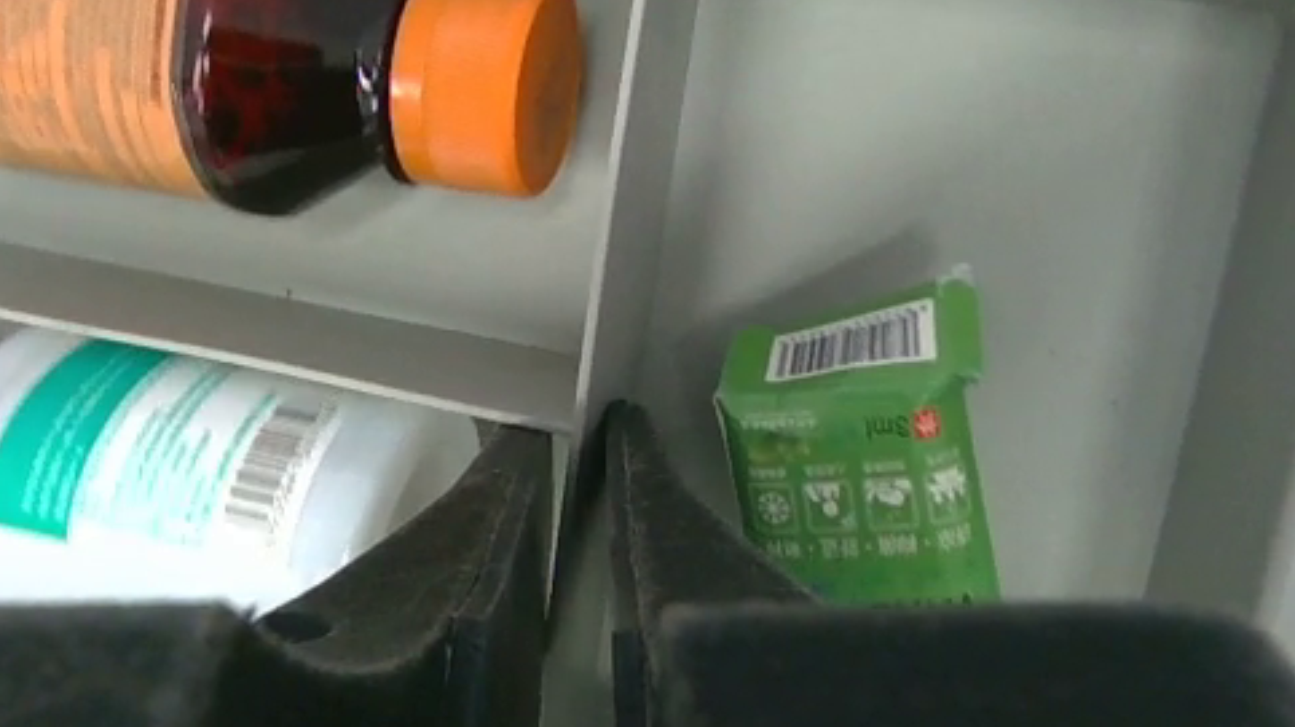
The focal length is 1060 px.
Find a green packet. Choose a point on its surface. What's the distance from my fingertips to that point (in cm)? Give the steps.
Where the fingertips would meet: pixel (583, 432), depth ≈ 14.9 cm
Green packet: pixel (843, 409), depth ≈ 12.8 cm
Forward = object depth − fingertip depth = 12.8 − 14.9 = -2.1 cm
Right of the fingertips ≈ 3.2 cm
Down from the fingertips ≈ -0.6 cm
Total distance = √(forward² + right² + down²) = √((-2.1)² + 3.2² + (-0.6)²) = 3.9 cm
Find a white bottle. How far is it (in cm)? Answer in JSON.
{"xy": [49, 468], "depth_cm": 13.4}
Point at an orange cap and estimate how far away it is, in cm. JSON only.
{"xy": [486, 79], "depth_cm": 12.6}
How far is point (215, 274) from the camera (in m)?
0.172
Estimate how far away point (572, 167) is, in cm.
15.7
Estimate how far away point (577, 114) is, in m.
0.155
